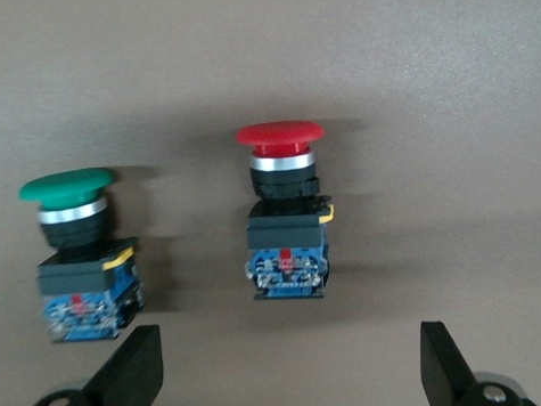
### Suppose I flip the picture like a mirror. Where does the red cap @ (276, 139) land relative to the green-capped button @ (73, 188): left or right?
left

### Which way should the green-capped button @ (73, 188) slide to get farther from the centre of the photo, right or left?
left

